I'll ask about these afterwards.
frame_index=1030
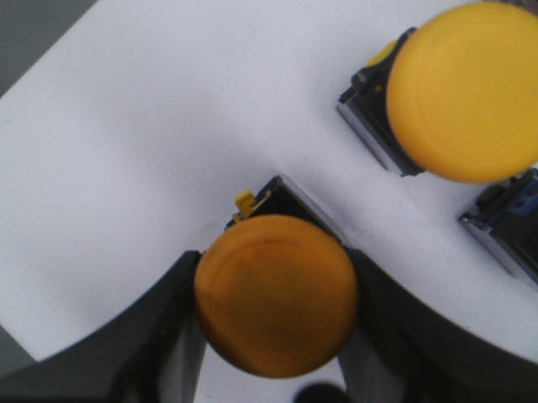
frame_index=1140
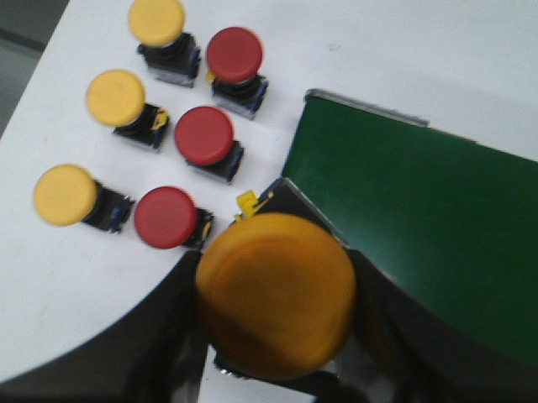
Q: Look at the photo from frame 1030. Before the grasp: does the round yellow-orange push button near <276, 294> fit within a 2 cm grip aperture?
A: No.
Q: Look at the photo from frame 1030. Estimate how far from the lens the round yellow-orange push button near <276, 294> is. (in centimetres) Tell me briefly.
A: Depth: 9.3 cm.
